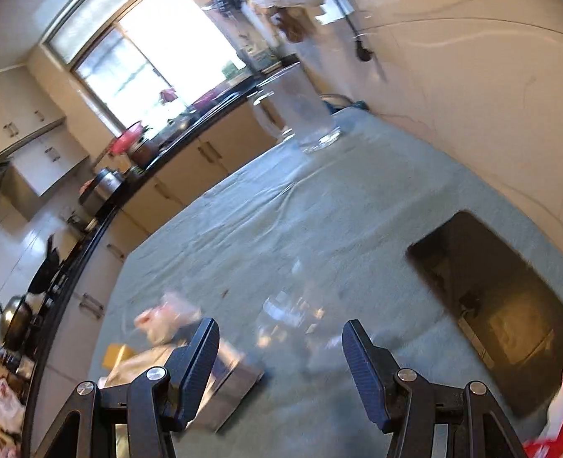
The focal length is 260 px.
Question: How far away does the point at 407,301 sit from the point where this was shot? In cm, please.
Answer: 17.3 cm

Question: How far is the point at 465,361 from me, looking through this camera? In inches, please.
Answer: 4.6 in

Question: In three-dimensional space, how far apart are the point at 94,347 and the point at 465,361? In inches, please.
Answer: 49.9 in

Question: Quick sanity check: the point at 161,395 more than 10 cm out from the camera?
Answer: No

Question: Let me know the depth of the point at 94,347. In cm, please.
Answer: 82.3 cm

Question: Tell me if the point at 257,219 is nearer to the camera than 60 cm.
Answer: Yes

